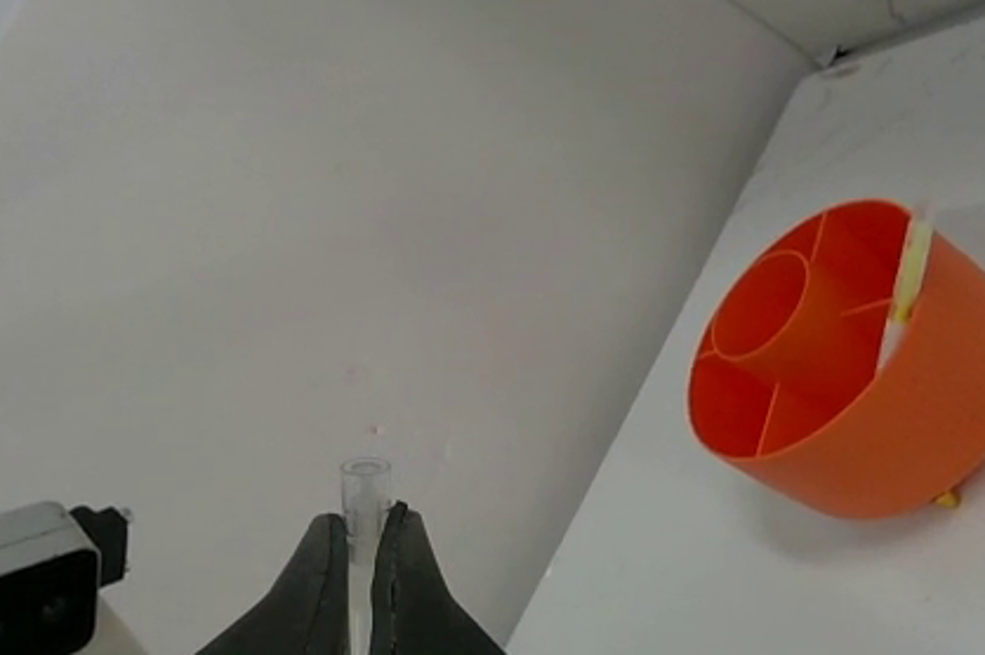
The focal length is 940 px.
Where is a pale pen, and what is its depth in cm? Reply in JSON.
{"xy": [913, 276], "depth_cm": 39.2}
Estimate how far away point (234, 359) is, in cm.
71.0
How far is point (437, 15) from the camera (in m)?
0.722
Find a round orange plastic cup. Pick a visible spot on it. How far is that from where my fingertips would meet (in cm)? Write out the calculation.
Where the fingertips would meet: at (374, 532), depth ≈ 14.9 cm
Round orange plastic cup: at (898, 406), depth ≈ 40.5 cm
Ahead = object depth - fingertip depth = 40.5 - 14.9 = 25.6 cm
Right of the fingertips ≈ 22.0 cm
Down from the fingertips ≈ -2.2 cm
Total distance = √(ahead² + right² + down²) = √(25.6² + 22.0² + (-2.2)²) = 33.8 cm
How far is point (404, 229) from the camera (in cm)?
73.1
